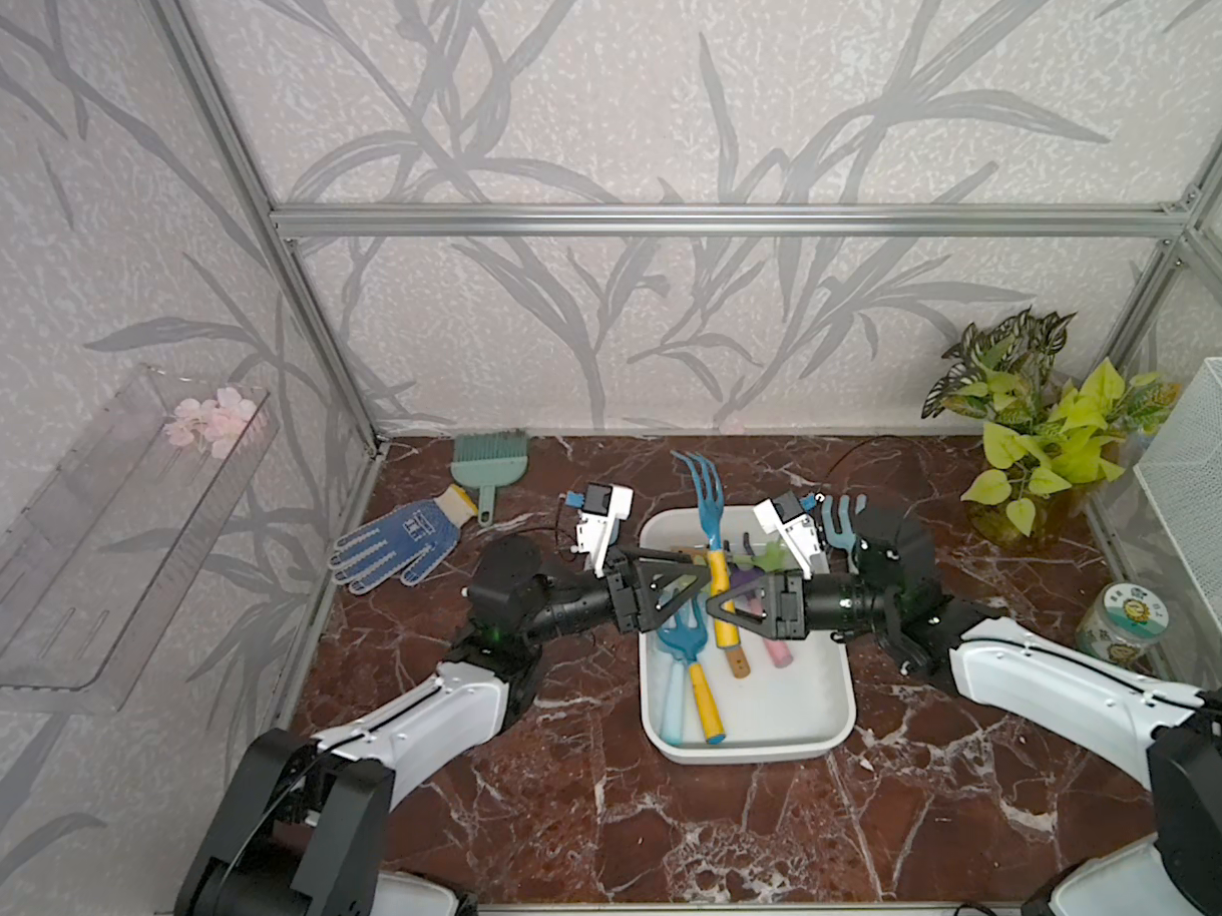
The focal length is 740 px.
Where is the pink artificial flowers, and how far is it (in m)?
(227, 423), 0.769 m
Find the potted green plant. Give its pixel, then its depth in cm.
(1052, 437), 90.2 cm
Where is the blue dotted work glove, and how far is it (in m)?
(421, 533), 1.099 m
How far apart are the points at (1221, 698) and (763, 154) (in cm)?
75.6
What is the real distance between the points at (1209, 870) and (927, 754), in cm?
44.8
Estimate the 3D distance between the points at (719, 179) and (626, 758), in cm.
73.2
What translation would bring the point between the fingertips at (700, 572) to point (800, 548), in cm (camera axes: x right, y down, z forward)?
10.0, -2.6, -2.2
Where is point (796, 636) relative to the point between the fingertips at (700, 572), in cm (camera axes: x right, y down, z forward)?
8.9, 5.3, -6.8
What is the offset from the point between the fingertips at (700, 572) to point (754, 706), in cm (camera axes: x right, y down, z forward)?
7.1, 18.5, 16.6
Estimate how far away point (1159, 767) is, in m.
0.45
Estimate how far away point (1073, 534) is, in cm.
108.5
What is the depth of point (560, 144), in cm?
91.0
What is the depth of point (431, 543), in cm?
108.3
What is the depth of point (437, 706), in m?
0.57
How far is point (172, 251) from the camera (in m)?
0.81
